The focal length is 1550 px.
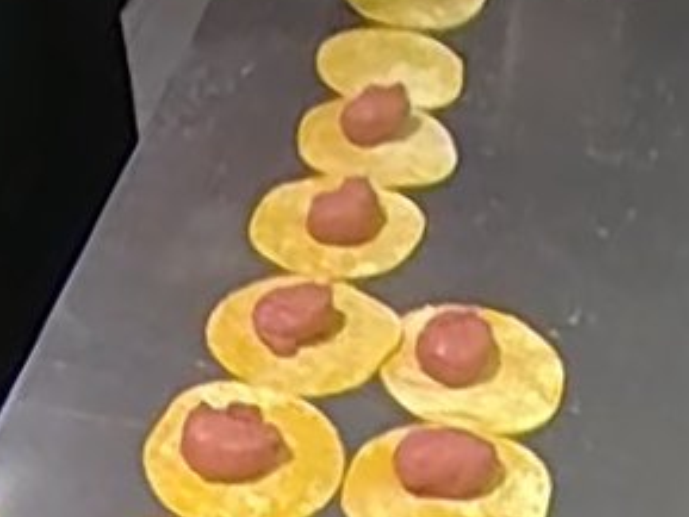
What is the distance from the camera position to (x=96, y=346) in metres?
0.73

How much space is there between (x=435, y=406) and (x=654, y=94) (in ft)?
1.09

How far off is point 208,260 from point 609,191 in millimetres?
213

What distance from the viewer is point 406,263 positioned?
0.81 m

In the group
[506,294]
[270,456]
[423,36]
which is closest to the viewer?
[270,456]

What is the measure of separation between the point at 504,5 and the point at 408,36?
129mm

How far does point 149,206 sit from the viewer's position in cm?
81.6

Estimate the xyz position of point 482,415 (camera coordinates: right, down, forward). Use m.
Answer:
(0.062, 0.071, 0.697)

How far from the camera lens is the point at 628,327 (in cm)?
76.2

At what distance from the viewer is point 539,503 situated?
2.148ft

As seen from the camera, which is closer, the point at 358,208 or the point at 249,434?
the point at 249,434

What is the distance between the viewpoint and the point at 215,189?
2.695ft

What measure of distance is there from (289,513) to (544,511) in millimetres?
108

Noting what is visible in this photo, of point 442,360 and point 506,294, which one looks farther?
point 506,294

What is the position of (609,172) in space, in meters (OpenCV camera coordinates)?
(0.144, -0.047, 0.842)

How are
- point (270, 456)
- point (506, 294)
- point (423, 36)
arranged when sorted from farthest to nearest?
point (423, 36) > point (506, 294) > point (270, 456)

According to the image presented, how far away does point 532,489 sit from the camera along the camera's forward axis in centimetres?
66.0

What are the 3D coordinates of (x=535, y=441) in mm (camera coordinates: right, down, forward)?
(86, 82, 695)

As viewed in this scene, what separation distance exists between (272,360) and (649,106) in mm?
343

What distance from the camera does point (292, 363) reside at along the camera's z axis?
71.6cm

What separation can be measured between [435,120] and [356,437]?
0.843 feet

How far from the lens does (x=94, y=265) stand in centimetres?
76.8

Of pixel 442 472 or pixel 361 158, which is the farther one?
pixel 361 158
